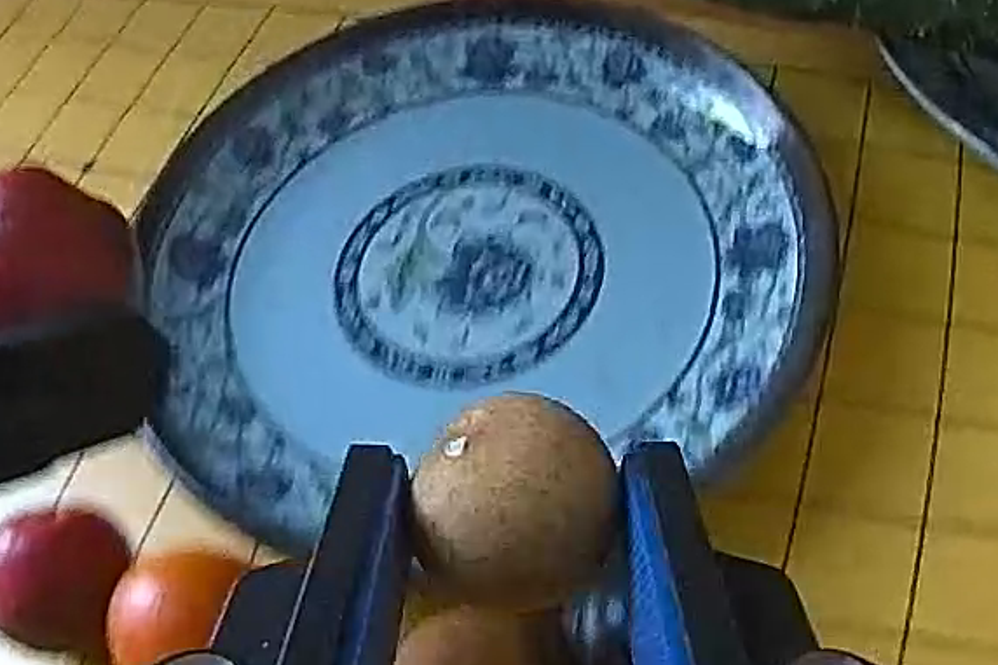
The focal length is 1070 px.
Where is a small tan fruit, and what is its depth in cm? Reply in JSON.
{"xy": [512, 496], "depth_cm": 10.8}
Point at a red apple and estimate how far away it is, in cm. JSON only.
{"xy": [37, 245], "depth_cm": 13.3}
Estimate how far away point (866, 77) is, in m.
0.253
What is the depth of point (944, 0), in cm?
20.2
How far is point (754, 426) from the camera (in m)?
0.178
